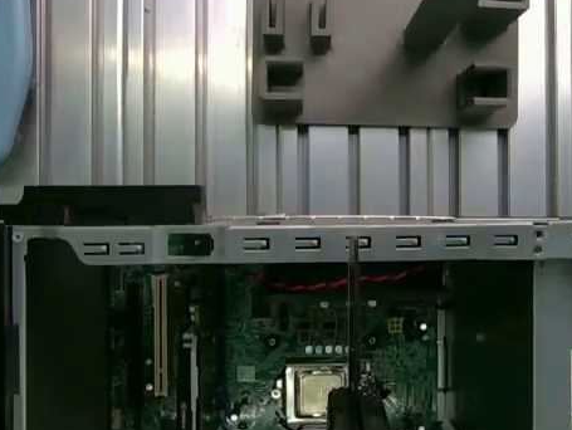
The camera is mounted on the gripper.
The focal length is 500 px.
Q: How far off is the point at (438, 1) from whoever took this picture in mm?
A: 296 mm.
Q: How far off is the point at (514, 205) from whoever took this picture in mm?
A: 379 mm.
Q: How far off is the point at (467, 414) from whoever took this picture in mm?
A: 329 mm.
